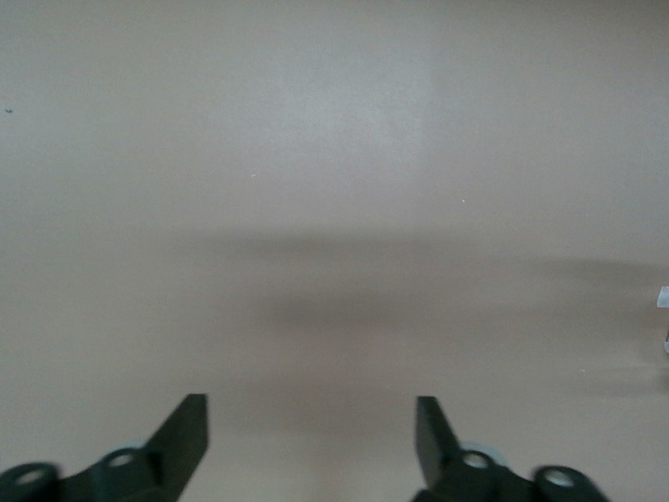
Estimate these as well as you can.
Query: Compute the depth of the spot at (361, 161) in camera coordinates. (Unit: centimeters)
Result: 52.2cm
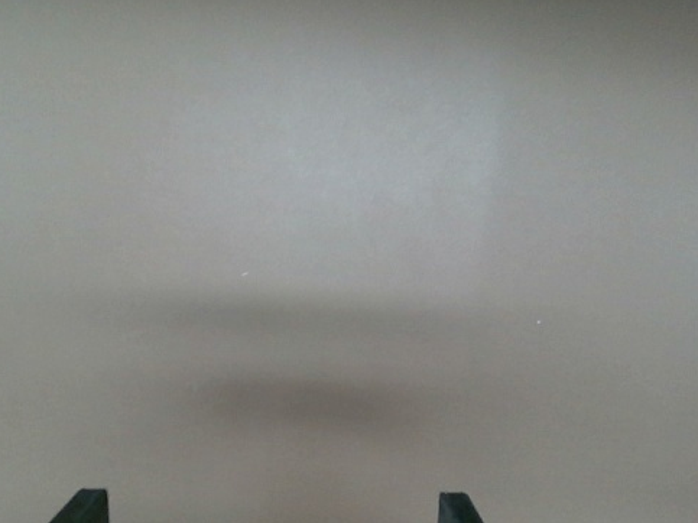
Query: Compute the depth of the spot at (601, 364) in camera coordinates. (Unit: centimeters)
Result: 53.9cm
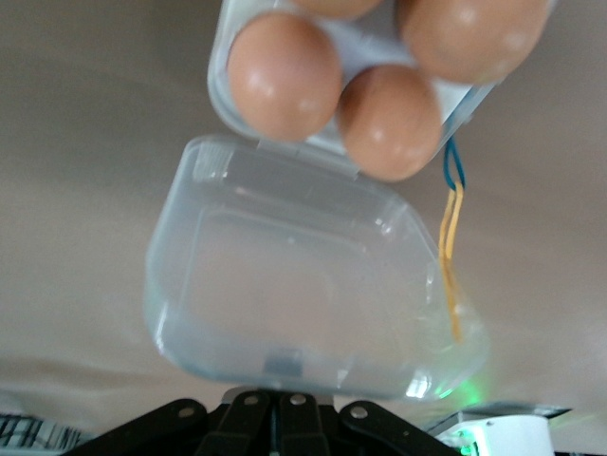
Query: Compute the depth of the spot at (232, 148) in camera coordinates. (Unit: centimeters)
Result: 18.8cm
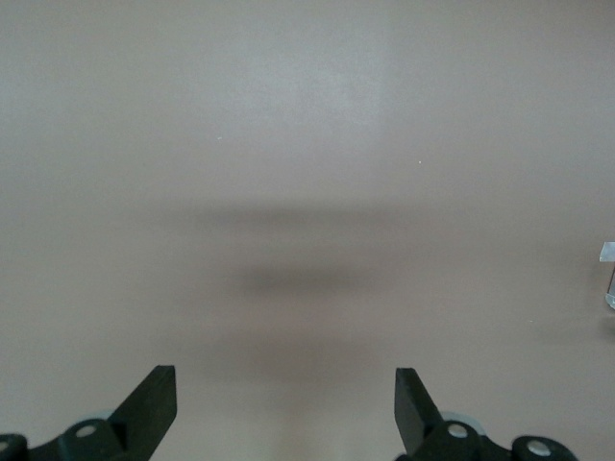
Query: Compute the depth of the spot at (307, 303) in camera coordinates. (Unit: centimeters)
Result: 57.0cm
